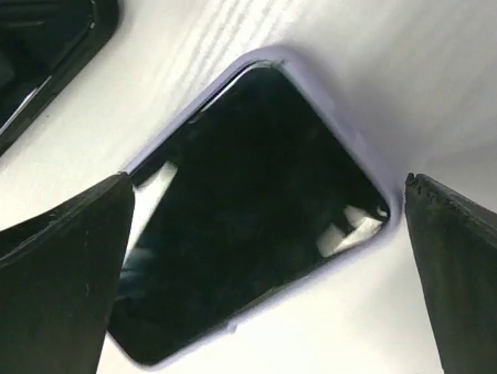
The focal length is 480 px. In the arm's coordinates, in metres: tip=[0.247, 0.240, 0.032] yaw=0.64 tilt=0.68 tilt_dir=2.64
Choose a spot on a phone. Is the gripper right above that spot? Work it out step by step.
Phone: pixel (0, 18)
Where the gripper would land: (281, 168)
Error right in the image ≈ -0.114 m
Error up in the image ≈ 0.048 m
Image right, in the arm's axes = (cos(yaw), sin(yaw)) = (cos(0.64), sin(0.64)) = (0.802, 0.597)
Image up, in the arm's axes = (-sin(yaw), cos(yaw)) = (-0.597, 0.802)
Move = error right × image right + error up × image up = -0.114 × (0.802, 0.597) + 0.048 × (-0.597, 0.802) = (-0.120, -0.030) m
New position = tip + move = (0.247, 0.240) + (-0.120, -0.030) = (0.127, 0.210) m
Distance to move = √((-0.120)² + (-0.030)²) = 0.124 m
Lined up (within 0.02 m)? 0.124 ≥ 0.02, so no
